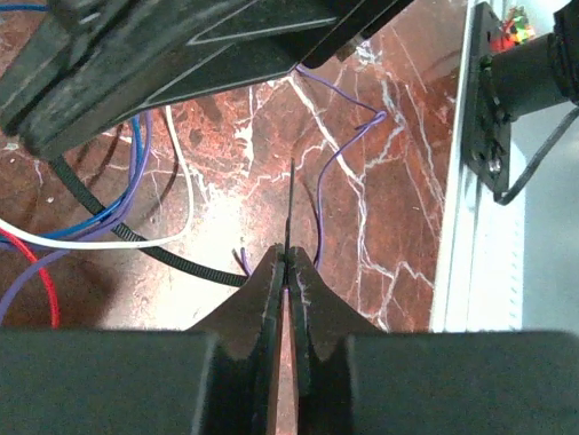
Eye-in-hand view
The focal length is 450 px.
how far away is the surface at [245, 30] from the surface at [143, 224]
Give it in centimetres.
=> Roughly 10.5 centimeters in a straight line.
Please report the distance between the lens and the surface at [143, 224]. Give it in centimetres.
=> I'd say 17.9 centimeters.
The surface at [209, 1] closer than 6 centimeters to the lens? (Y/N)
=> N
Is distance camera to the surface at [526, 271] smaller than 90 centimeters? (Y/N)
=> Y
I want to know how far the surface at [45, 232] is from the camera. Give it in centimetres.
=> Around 15.4 centimeters.
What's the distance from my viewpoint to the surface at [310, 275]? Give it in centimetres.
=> I'd estimate 11.4 centimeters.
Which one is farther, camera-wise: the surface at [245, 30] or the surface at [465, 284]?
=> Looks like the surface at [465, 284].
